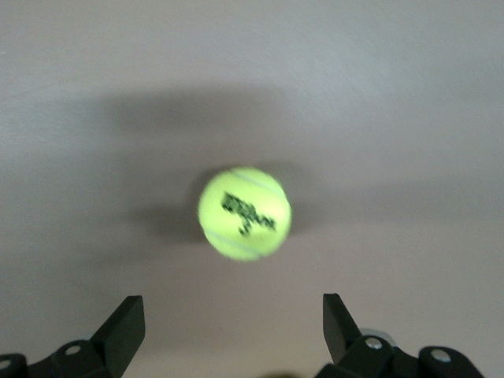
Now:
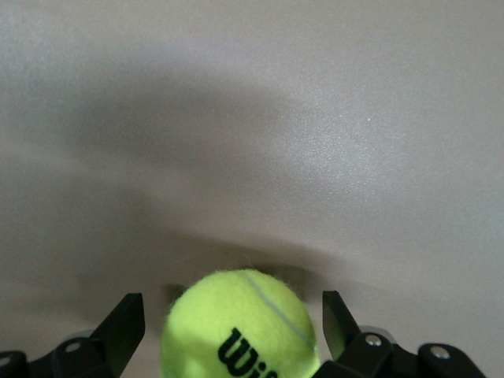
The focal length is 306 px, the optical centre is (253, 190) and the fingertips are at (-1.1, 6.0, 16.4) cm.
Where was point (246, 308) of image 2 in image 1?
[232, 184]
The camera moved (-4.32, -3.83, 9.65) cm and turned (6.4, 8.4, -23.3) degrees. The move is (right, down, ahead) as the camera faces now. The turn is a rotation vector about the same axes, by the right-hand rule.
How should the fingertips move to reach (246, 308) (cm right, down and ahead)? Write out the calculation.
Same point in image 1: (232, 184)
Lens distortion: small
Without the rotation = (232, 184) rotated by (-6.4, -8.4, 23.3) degrees = (184, 200)
Shift in y = 200 - 308 = -108 px
Pixels from centre = 200 - 190 = 10 px
Depth = (focal length × move down - pixels from centre × move ahead) / shift = (306 × (-3.83) - 10 × 9.65) / (-108) = (-1171.98 - 96.5) / (-108) = -1268.48 / (-108) = 11.7 cm
Right of the camera = (x - centre x) × depth / focal length = (246 - 253) × 11.7 / 306 = -0.3 cm
Down from the camera = (y - centre y) × depth / focal length = (308 - 190) × 11.7 / 306 = 4.5 cm
From the fingertips = (right, down, depth) - fingertips = (-0.3, 4.5, 11.7) - (-1.1, 6.0, 16.4) = (0.8, -1.5, -4.7) cm
Between the fingers? no
